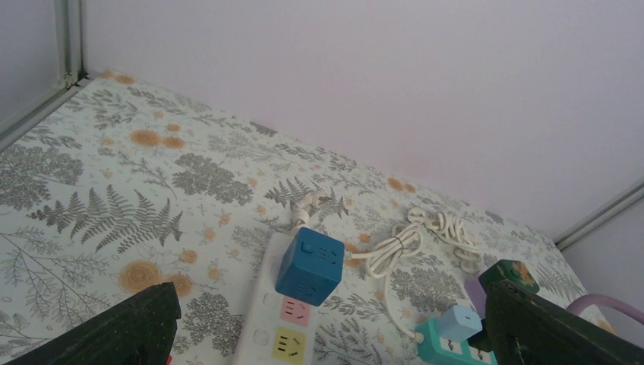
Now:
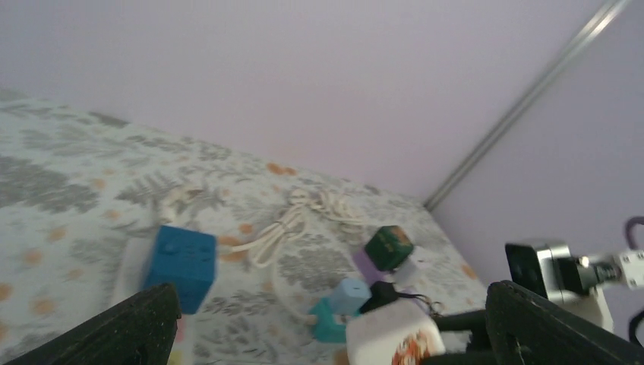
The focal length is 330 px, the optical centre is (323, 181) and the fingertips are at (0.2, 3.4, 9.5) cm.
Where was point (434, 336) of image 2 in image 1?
out of view
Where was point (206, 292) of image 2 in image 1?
[332, 290]
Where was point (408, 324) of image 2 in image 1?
out of view
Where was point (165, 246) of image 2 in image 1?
[303, 245]
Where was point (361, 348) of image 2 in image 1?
out of view
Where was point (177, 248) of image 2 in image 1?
[312, 248]
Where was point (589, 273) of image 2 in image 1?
out of view
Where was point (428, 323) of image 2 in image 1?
out of view
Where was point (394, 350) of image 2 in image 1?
out of view
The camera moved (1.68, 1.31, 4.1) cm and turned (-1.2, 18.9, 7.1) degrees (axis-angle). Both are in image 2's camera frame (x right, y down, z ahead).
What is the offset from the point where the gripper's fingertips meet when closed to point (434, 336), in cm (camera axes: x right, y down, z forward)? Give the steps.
Match in image 1: out of view, so can't triangulate
Estimated depth ≈ 19.2 cm
Right of the camera = (x − centre x) × depth ÷ focal length = (434 − 323) × 19.2 ÷ 330 = 6.5 cm
Down from the camera = (y − centre y) × depth ÷ focal length = (336 − 181) × 19.2 ÷ 330 = 9.0 cm
Offset = (right, down, depth) − fingertips = (6.5, 9.0, 19.2) − (0.2, 3.4, 9.5) = (6.3, 5.6, 9.7) cm
Would closing now pinch that exact spot? no
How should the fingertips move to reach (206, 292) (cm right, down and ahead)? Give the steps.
Match in image 1: (332, 290)
Lens distortion: small, but there's too little parallax to triangulate reliably
Estimated depth ≈ 31.6 cm
Right of the camera = (x − centre x) × depth ÷ focal length = (206 − 323) × 31.6 ÷ 330 = -11.2 cm
Down from the camera = (y − centre y) × depth ÷ focal length = (292 − 181) × 31.6 ÷ 330 = 10.6 cm
Offset = (right, down, depth) − fingertips = (-11.2, 10.6, 31.6) − (0.2, 3.4, 9.5) = (-11.4, 7.2, 22.1) cm
Would closing now pinch that exact spot? no
